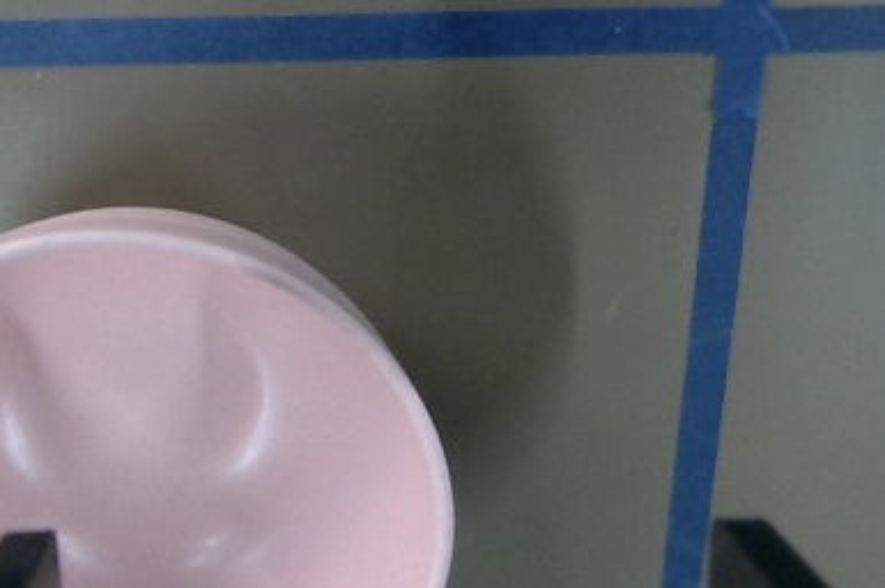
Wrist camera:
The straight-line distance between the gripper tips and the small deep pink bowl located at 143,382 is 9.5 centimetres.
